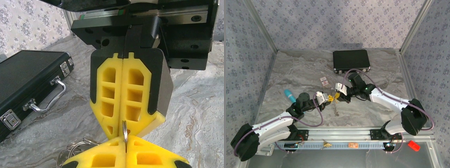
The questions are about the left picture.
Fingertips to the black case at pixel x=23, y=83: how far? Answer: roughly 359 millimeters
